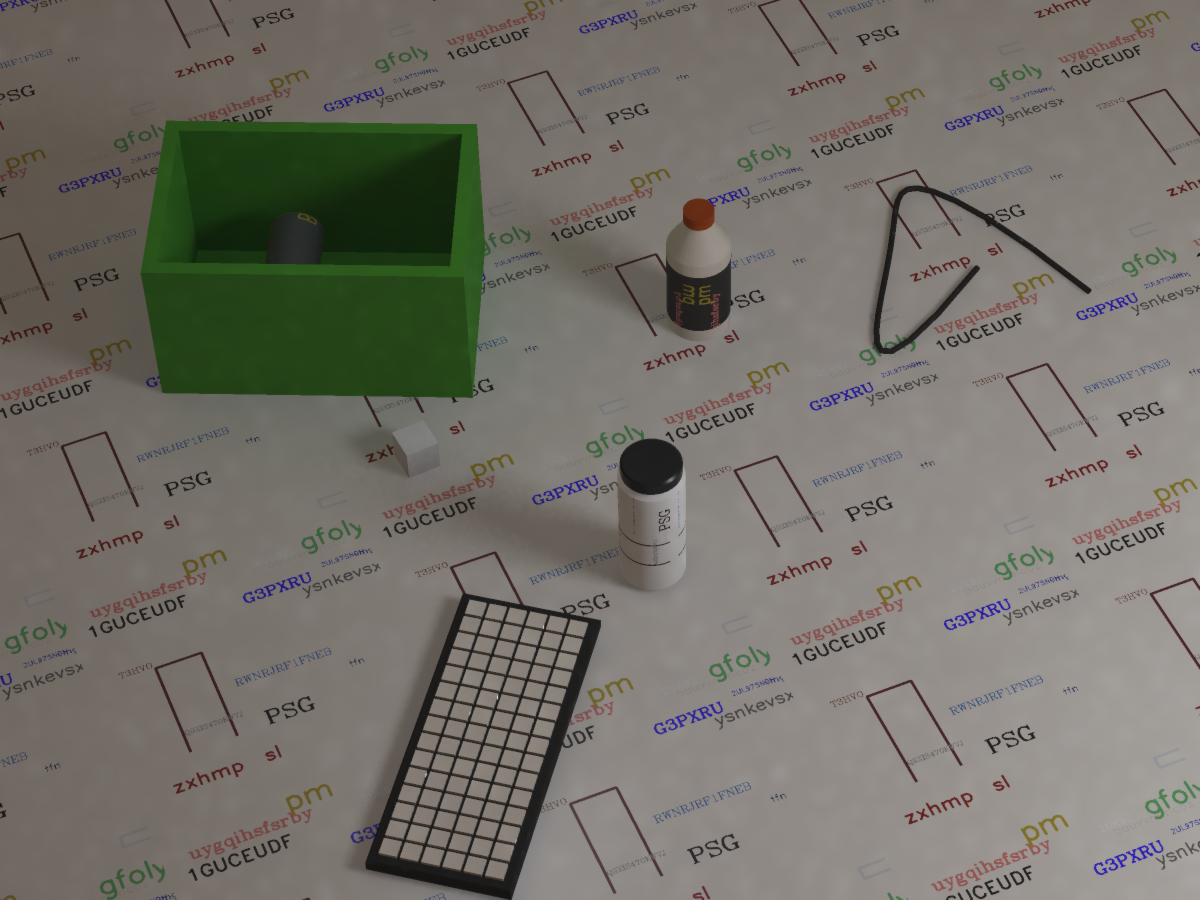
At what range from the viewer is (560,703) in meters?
3.071

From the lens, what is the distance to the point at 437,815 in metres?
2.997

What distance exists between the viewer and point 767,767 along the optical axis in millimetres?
3042

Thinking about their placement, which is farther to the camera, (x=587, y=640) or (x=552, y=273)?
(x=552, y=273)

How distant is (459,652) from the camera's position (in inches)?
122.41

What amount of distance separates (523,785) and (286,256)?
0.617m

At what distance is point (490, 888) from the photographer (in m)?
2.953

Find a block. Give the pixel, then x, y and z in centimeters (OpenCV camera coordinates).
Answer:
[416, 449], at (-17.2, 0.0, 324.3)

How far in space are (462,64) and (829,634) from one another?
32.64 inches

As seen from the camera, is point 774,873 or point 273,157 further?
point 273,157

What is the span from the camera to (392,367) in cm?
329.7

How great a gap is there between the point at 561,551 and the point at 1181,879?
646 millimetres

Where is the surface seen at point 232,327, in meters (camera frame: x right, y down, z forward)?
(-0.346, -0.115, 3.262)

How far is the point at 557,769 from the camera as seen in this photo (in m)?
3.046

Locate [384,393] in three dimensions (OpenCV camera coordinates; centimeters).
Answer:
(-20.7, -5.4, 332.6)

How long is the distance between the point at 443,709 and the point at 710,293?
1.689 feet

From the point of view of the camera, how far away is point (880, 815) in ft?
9.866
